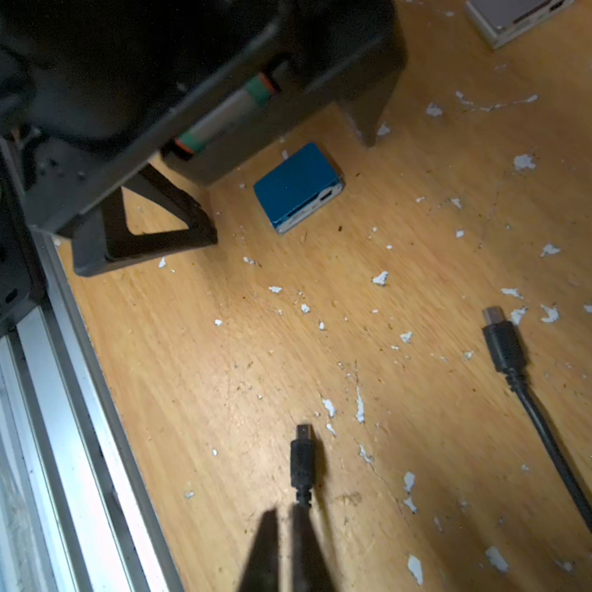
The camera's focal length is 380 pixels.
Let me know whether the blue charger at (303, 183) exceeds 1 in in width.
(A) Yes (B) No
A

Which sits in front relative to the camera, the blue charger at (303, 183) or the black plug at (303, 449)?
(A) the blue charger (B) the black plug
B

